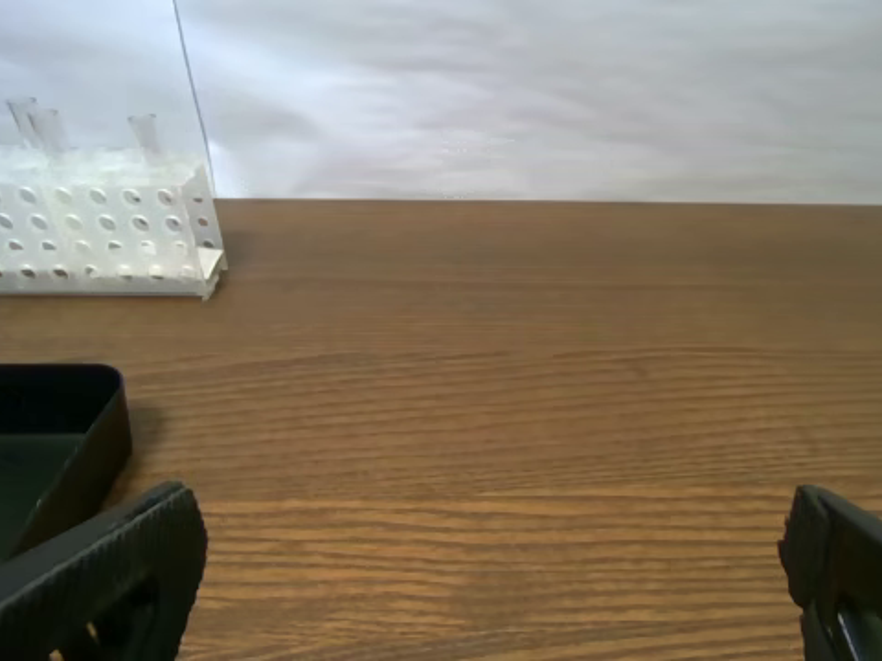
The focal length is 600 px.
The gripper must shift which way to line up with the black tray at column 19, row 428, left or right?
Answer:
left
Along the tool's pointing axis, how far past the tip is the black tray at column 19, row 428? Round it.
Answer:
approx. 16 cm
